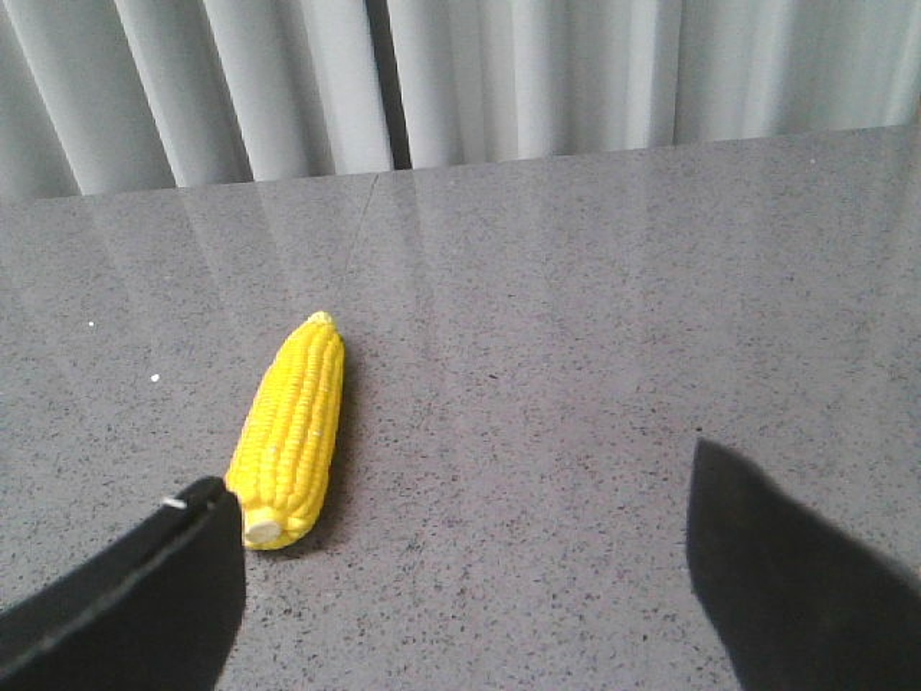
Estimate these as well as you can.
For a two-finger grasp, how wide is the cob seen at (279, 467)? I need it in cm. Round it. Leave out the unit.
5
